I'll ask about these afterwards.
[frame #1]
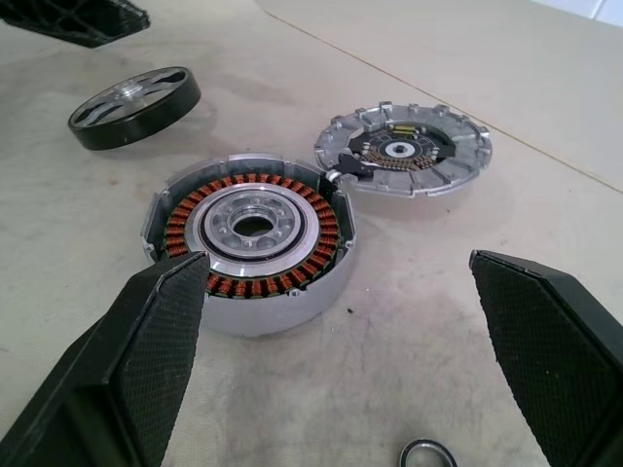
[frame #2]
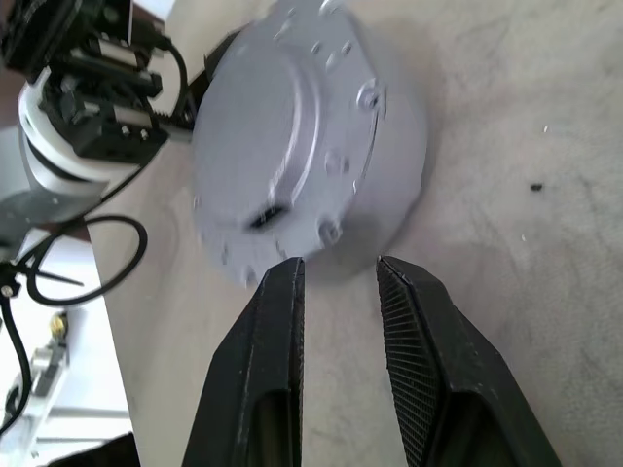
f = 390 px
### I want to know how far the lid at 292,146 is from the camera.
Around 10.4 centimetres.

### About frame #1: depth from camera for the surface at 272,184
That's 18.3 centimetres.

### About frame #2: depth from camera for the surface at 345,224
Close to 10.4 centimetres.

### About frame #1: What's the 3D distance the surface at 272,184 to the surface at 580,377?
Close to 14.4 centimetres.

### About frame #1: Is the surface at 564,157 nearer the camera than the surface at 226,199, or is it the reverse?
The surface at 226,199 is closer.

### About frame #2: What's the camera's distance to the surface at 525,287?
The camera is 9.7 centimetres from the surface at 525,287.

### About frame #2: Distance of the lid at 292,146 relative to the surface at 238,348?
Close to 5.9 centimetres.

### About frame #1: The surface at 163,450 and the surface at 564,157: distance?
27.3 centimetres

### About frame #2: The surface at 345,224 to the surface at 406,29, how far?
I'd say 8.9 centimetres.

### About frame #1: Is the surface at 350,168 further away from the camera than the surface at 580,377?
Yep.

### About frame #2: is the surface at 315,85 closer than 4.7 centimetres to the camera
Nope.

